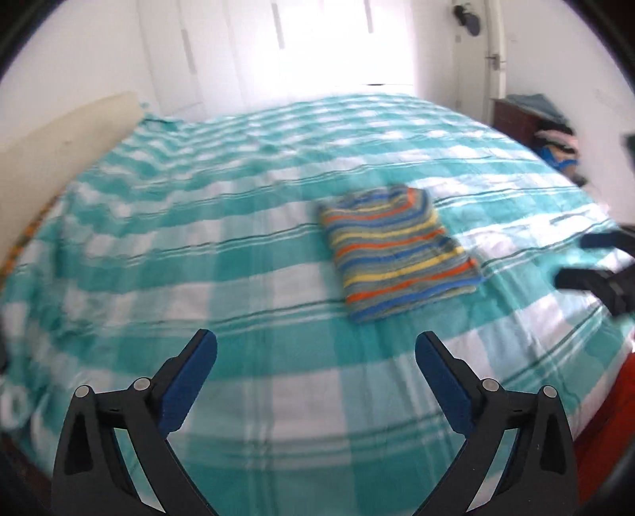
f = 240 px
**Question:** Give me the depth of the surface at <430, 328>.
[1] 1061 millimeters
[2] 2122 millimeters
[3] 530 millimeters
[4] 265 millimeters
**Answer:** 4

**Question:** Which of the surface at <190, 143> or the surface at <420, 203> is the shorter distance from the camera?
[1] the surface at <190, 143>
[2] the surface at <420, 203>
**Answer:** 2

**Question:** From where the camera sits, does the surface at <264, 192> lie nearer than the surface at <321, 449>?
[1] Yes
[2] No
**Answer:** 2

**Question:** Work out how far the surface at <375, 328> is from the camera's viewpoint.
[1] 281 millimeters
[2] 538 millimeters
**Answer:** 1

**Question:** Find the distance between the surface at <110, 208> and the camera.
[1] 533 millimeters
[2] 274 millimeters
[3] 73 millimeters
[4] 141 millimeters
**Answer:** 1

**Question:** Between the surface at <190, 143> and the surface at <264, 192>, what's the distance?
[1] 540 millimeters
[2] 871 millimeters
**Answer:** 2

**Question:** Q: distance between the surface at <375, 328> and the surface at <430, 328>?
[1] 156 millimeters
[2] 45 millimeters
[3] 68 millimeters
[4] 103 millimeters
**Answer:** 3

